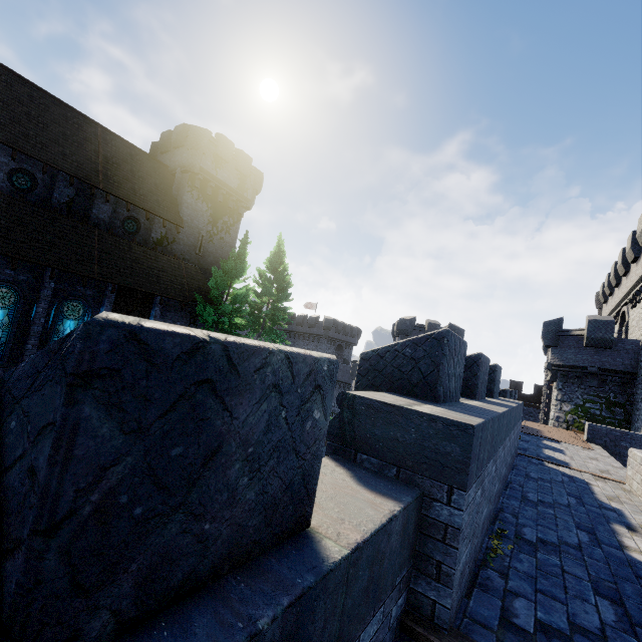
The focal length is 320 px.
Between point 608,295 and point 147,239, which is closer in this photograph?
point 147,239

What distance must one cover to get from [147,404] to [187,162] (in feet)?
98.7

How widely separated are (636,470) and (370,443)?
31.6ft

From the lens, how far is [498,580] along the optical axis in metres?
3.47

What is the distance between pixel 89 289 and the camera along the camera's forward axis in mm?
18844

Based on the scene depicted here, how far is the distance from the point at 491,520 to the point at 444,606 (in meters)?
2.83

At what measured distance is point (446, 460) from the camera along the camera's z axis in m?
2.72

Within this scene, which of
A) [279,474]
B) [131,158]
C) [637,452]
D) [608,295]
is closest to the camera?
[279,474]

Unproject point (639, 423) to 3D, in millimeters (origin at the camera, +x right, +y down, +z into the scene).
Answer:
(18247, 5891, 18391)

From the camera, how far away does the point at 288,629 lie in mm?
1275

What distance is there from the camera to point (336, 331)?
5191 cm

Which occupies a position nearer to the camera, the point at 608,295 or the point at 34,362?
the point at 34,362

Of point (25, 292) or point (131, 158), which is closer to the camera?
point (25, 292)

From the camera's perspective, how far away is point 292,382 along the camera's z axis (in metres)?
1.59

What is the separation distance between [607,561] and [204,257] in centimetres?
2910

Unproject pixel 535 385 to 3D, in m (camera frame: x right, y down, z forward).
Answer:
(21.33, 6.44, 31.97)

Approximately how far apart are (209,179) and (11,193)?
13.1 m

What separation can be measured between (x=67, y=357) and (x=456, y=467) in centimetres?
278

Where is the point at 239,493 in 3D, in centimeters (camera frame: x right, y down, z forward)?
(-35, 73, 137)

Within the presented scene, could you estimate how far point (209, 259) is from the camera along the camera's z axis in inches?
1126

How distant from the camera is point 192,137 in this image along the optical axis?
25.8 metres

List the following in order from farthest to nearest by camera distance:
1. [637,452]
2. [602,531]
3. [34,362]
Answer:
[637,452], [602,531], [34,362]

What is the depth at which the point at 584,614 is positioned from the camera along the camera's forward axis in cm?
318
